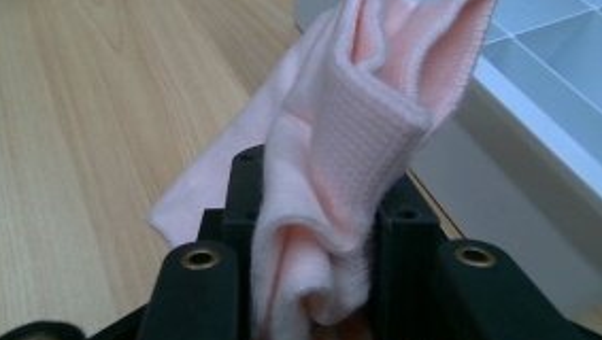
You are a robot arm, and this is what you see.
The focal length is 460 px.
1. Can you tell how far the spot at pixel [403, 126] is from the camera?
Around 7.0 centimeters.
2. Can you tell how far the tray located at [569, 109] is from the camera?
Around 20.7 centimeters.
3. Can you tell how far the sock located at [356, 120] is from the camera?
Around 7.3 centimeters.
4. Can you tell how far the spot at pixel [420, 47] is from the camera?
Around 7.9 centimeters.
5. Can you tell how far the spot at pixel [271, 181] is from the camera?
Around 8.5 centimeters.
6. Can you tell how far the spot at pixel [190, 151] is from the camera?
Around 22.9 centimeters.
